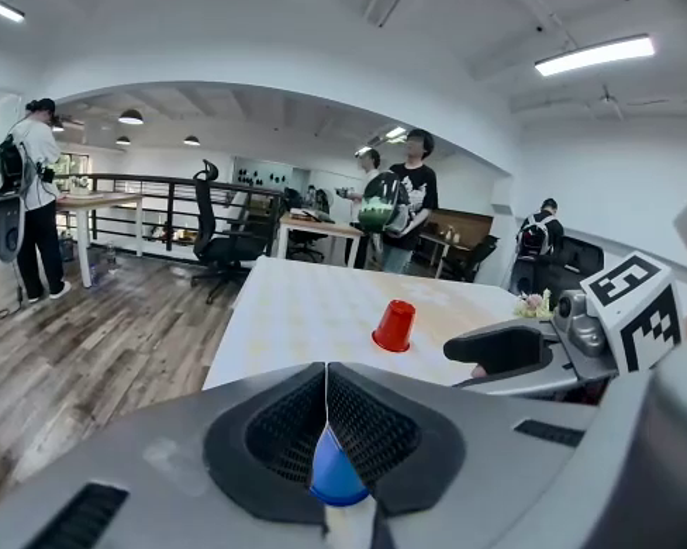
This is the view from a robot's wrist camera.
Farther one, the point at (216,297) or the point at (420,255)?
the point at (420,255)
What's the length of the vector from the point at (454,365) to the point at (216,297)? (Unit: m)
roughly 1.86 m
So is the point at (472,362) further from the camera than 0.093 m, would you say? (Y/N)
Y
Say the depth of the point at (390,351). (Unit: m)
roughly 0.37 m
